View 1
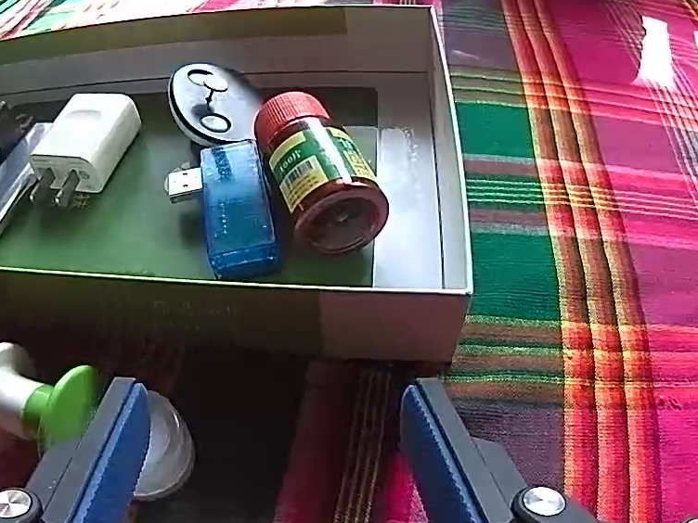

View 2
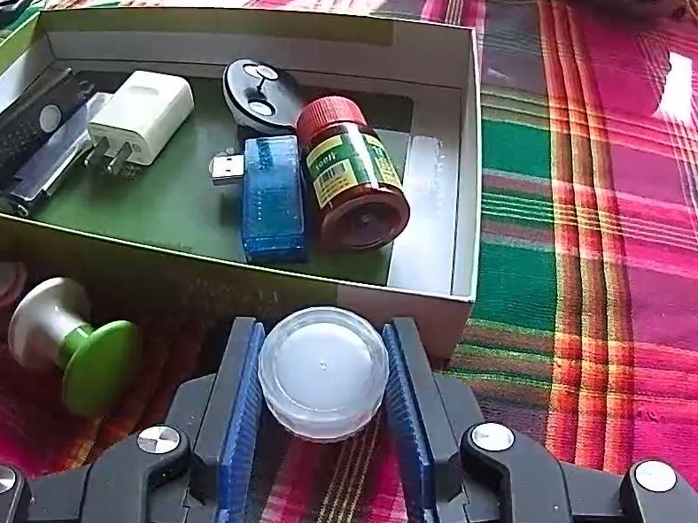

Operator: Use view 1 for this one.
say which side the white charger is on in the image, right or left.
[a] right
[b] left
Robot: [b]
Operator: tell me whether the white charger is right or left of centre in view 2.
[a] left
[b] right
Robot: [a]
